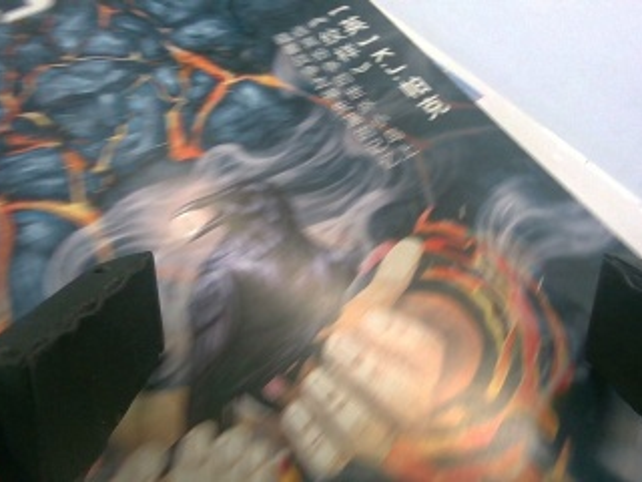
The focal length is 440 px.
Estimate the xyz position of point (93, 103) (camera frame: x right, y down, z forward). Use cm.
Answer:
(-6.3, -3.8, 12.2)

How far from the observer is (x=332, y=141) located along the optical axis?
0.357 ft

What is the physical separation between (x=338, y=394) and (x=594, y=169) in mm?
118

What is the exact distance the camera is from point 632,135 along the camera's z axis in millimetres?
152

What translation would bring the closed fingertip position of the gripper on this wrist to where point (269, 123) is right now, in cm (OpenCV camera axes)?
(-2.5, -3.9, 0.1)

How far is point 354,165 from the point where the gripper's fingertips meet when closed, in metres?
0.028

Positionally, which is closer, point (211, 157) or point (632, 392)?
point (632, 392)

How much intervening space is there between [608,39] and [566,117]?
0.049m

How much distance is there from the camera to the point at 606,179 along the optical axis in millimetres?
135

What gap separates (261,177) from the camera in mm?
104

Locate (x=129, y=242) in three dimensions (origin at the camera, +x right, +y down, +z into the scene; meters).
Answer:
(-0.043, 0.000, 0.100)

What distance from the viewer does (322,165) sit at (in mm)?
105

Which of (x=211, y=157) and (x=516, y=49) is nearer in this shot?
(x=211, y=157)

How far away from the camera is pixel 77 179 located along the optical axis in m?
0.108

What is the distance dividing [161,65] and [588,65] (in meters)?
0.158

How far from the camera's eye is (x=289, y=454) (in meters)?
0.081

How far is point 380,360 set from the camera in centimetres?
8.6

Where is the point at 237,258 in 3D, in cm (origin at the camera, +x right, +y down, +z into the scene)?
(-1.8, 0.4, 9.7)

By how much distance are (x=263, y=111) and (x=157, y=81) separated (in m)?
0.035

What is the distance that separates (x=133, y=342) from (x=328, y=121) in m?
0.070

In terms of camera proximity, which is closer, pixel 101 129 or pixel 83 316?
pixel 83 316

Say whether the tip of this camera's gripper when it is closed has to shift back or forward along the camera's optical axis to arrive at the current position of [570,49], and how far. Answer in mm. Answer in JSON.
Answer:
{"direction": "forward", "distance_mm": 59}

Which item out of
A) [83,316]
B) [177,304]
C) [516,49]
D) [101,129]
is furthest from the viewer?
[516,49]

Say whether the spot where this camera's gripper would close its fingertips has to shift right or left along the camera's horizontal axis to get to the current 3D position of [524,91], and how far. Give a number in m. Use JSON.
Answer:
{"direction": "right", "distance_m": 0.065}

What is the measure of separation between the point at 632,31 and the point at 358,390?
19.0 centimetres

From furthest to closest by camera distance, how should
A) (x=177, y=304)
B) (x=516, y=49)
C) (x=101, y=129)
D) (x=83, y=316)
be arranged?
(x=516, y=49) > (x=101, y=129) > (x=177, y=304) > (x=83, y=316)

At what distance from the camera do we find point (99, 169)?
109 millimetres
